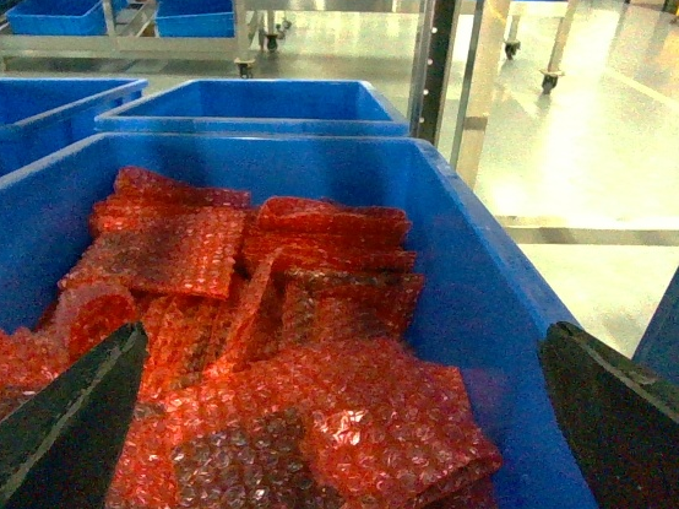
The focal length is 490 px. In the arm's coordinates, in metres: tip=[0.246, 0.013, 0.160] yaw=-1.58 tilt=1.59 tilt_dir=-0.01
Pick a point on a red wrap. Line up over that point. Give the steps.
Red wrap: pixel (250, 326)
Going straight down, the gripper lands: below the picture
Gap right in the picture ~ -0.041 m
Gap up in the picture ~ 0.172 m
Picture right, in the arm's axes = (cos(yaw), sin(yaw)) = (cos(-1.58), sin(-1.58)) = (-0.009, -1.000)
Picture up, in the arm's axes = (-sin(yaw), cos(yaw)) = (1.000, -0.009)
Move = gap right * picture right + gap up * picture up = -0.041 * (-0.009, -1.000) + 0.172 * (1.000, -0.009) = (0.172, 0.039) m
Target = tip + move = (0.246, 0.013) + (0.172, 0.039) = (0.418, 0.052) m
Length of the move = sqrt(0.172**2 + 0.039**2) = 0.176 m
Lined up before moving (within 0.02 m)? 0.176 >= 0.02, so no
